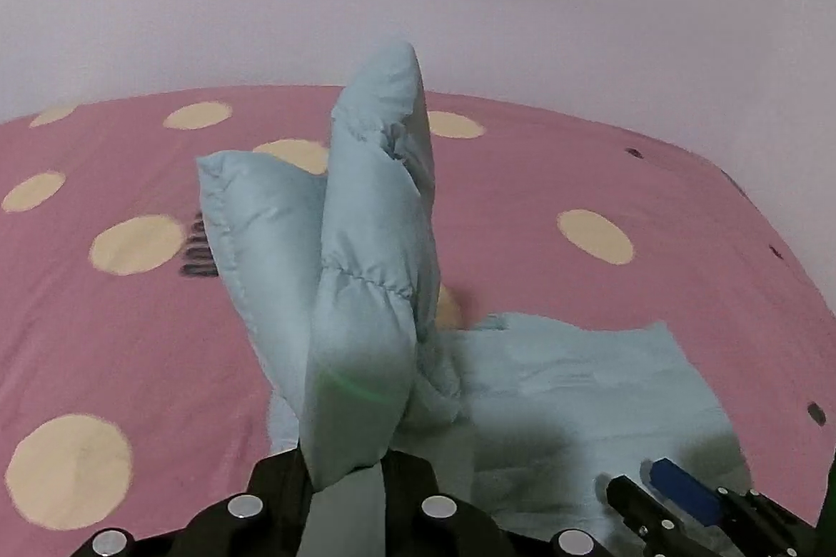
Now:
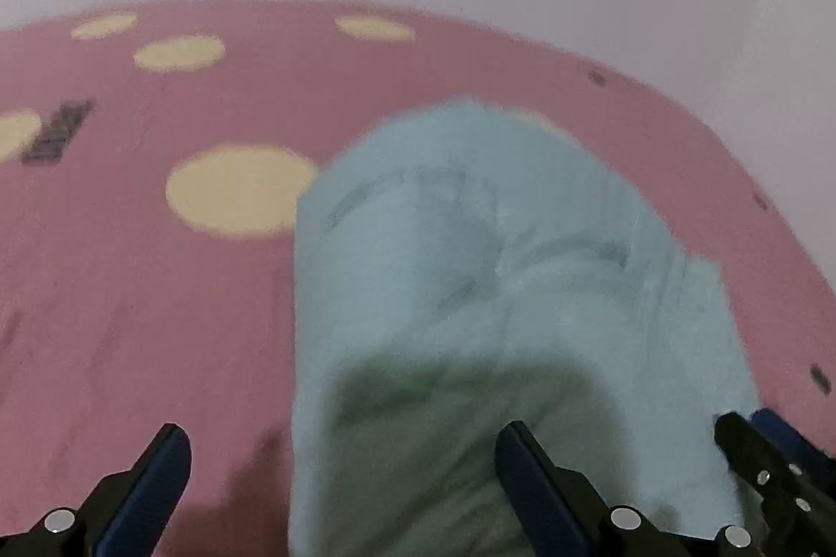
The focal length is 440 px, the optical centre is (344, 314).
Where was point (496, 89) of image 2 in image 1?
[557, 188]
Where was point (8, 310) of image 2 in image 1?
[234, 417]
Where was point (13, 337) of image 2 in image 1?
[249, 440]
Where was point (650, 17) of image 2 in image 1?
[676, 83]
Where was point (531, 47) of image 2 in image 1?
[576, 125]
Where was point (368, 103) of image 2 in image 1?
[466, 219]
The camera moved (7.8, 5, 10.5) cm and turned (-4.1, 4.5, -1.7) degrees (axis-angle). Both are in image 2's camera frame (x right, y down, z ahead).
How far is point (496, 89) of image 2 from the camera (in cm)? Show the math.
Match in image 1: (557, 188)
Lens distortion: too large to triangulate
Depth by eye ≈ 40.9 cm
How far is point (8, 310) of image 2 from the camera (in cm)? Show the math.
Match in image 1: (234, 417)
Lens distortion: too large to triangulate
Depth by eye ≈ 18.4 cm
